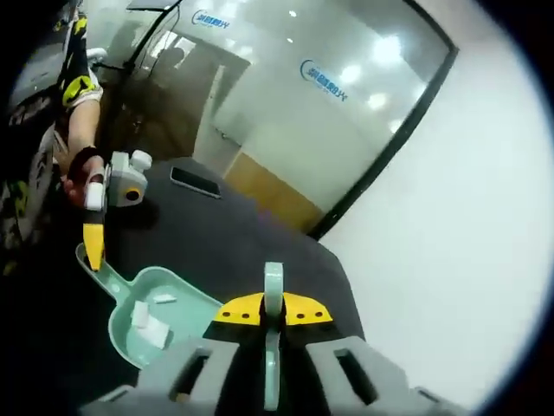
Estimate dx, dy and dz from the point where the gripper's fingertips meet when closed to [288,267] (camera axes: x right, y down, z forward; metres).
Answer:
(0.020, 0.090, 0.302)

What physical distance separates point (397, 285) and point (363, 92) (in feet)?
2.54

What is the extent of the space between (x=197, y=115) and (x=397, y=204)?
0.93 m

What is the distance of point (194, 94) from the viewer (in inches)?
26.79

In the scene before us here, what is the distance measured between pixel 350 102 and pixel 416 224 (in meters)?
0.58

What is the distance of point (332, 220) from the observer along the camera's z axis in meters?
0.86

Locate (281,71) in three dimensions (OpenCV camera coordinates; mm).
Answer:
(26, -590, 630)

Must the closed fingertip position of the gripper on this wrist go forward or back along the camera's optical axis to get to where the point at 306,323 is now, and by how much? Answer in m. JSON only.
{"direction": "back", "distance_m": 0.054}

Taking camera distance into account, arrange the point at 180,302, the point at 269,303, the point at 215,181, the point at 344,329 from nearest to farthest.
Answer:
the point at 269,303 < the point at 180,302 < the point at 344,329 < the point at 215,181

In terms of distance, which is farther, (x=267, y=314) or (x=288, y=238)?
(x=288, y=238)

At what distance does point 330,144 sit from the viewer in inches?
30.07

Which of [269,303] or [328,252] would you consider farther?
[328,252]

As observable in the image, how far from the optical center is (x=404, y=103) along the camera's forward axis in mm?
617

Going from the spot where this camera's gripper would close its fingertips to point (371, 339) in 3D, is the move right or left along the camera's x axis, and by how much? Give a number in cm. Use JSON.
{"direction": "right", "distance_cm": 24.5}

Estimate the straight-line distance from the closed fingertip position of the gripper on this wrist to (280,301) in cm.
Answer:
4.2

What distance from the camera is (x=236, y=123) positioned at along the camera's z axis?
760 mm

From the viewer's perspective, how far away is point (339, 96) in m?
0.66

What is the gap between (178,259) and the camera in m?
0.25

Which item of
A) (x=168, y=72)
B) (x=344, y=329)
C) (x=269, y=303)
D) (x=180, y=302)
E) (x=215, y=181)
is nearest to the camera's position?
(x=269, y=303)

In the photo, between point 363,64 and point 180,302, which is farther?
point 363,64

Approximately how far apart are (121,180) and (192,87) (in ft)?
2.40

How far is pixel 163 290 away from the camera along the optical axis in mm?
195

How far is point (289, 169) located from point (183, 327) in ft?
2.51

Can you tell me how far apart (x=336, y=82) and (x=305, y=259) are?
2.387ft

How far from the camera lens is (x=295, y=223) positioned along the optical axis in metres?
0.96

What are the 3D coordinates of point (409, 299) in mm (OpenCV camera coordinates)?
(338, 233, 328)

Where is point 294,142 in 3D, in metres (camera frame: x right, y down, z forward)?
(0.085, -0.292, 0.779)
